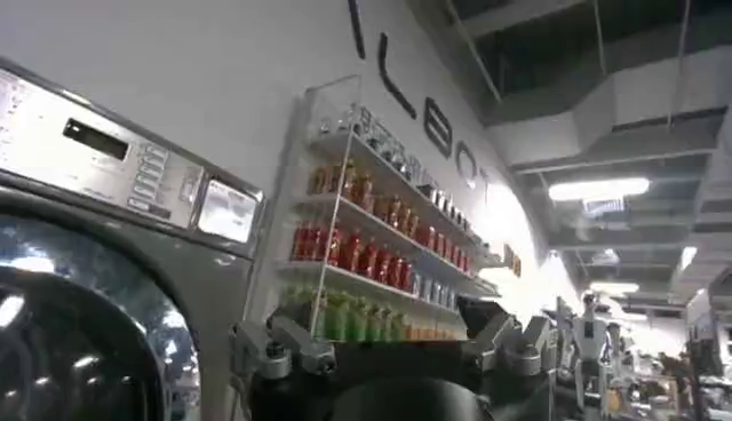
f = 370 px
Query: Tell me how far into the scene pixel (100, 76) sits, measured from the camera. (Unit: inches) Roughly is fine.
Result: 41 inches
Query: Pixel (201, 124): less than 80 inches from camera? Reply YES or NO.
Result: YES
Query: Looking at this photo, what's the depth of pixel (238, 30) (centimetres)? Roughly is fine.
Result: 140 centimetres
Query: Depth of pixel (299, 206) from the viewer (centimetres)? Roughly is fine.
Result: 150 centimetres
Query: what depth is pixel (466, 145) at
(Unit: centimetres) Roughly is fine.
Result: 276 centimetres
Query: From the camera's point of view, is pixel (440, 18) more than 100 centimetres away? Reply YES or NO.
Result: YES
